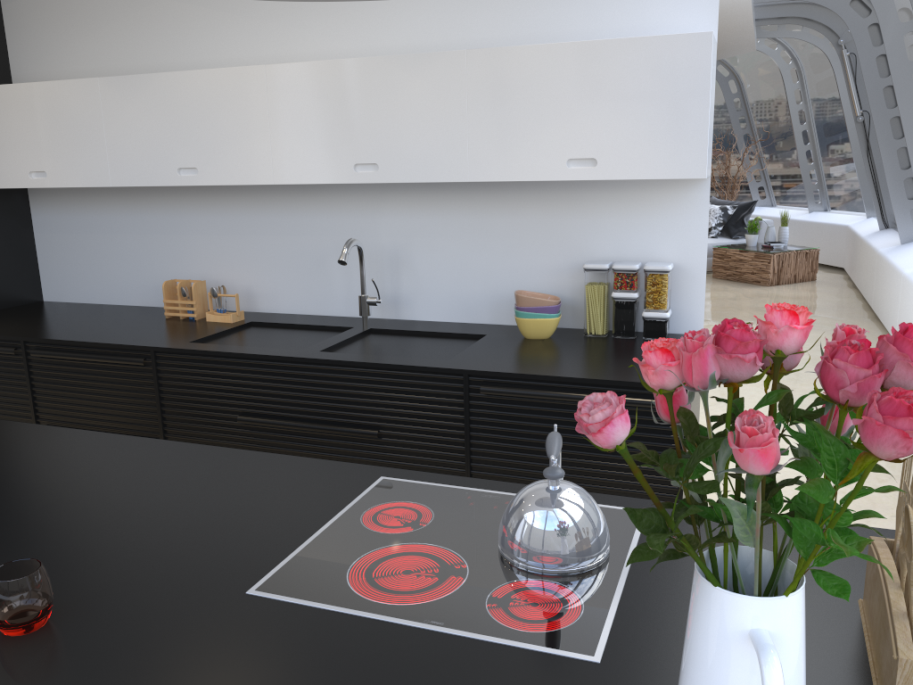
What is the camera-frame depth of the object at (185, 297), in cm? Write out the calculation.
Edge pixels: (163, 299), (207, 299)
Real size parallel to the image plane ≈ 22.7 cm
Size in the image = 207 - 163 = 44 px
Focal length ≈ 790 px
Distance = focal length × real size / size in the image = 790 × 22.7 / 44 = 407.6 cm
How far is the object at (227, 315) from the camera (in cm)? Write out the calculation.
Edge pixels: (205, 313), (244, 313)
Real size parallel to the image plane ≈ 19.2 cm
Size in the image = 244 - 205 = 39 px
Distance = focal length × real size / size in the image = 790 × 19.2 / 39 = 388.9 cm
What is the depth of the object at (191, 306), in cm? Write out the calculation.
Edge pixels: (190, 284), (191, 319)
Real size parallel to the image plane ≈ 18.0 cm
Size in the image = √((191 - 190)² + (319 - 284)²) = 35 px
Distance = focal length × real size / size in the image = 790 × 18.0 / 35 = 406.3 cm
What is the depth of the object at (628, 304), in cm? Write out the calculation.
Edge pixels: (586, 303), (669, 303)
Real size parallel to the image plane ≈ 35.6 cm
Size in the image = 669 - 586 = 83 px
Distance = focal length × real size / size in the image = 790 × 35.6 / 83 = 338.8 cm
